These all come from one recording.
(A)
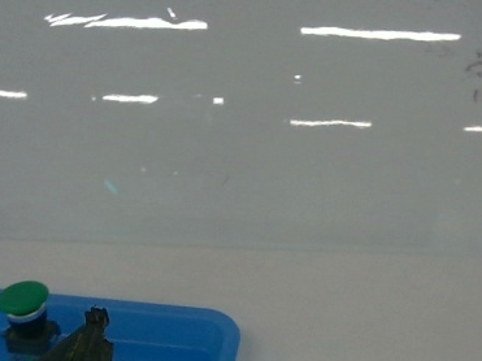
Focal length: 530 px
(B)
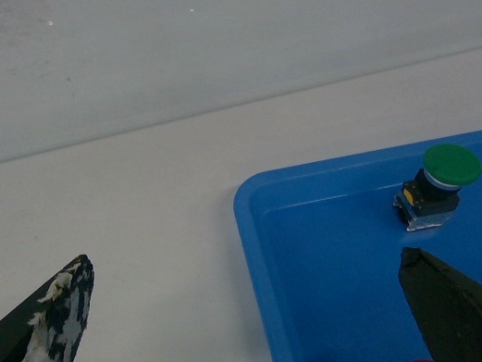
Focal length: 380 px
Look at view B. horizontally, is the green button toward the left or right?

right

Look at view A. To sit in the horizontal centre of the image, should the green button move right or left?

right

